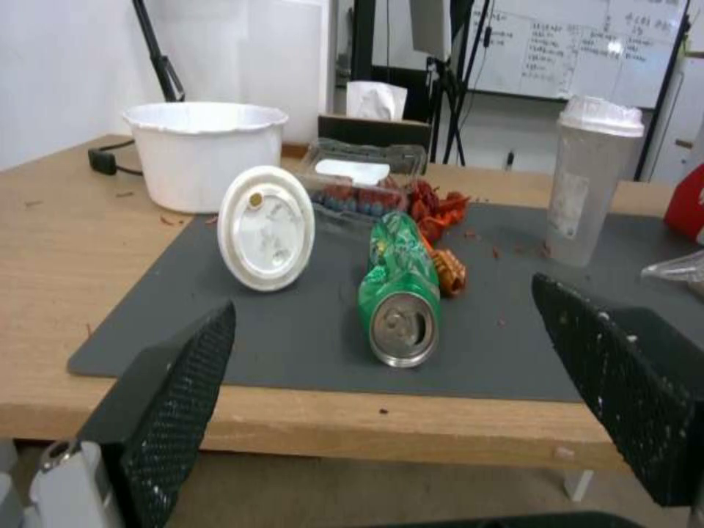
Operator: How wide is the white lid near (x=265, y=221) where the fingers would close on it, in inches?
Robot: Around 3.5 in
